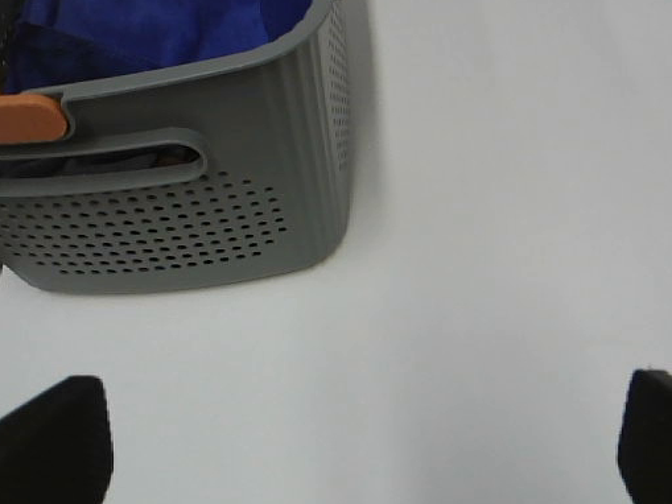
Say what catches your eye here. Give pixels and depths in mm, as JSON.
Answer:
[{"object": "towel", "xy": [159, 5], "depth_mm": 471}]

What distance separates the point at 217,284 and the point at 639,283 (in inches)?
10.67

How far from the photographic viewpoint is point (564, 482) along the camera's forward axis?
0.35m

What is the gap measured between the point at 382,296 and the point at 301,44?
0.18 m

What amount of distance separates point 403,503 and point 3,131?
10.51 inches

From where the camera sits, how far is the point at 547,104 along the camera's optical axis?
1.637ft

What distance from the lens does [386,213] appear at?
45.8cm

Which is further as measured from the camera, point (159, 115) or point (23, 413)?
point (159, 115)

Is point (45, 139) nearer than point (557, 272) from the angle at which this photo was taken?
Yes

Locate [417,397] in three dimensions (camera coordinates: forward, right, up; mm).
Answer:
(381, 48, -86)

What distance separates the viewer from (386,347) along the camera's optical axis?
401mm

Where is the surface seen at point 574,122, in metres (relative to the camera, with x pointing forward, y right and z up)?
(0.486, 0.180, 0.098)

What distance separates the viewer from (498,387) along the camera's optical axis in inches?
14.91

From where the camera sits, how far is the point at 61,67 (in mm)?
390

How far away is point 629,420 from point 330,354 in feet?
0.96

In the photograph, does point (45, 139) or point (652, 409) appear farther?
point (45, 139)

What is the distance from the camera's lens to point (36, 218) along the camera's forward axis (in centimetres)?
36.4

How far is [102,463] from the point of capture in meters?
0.12
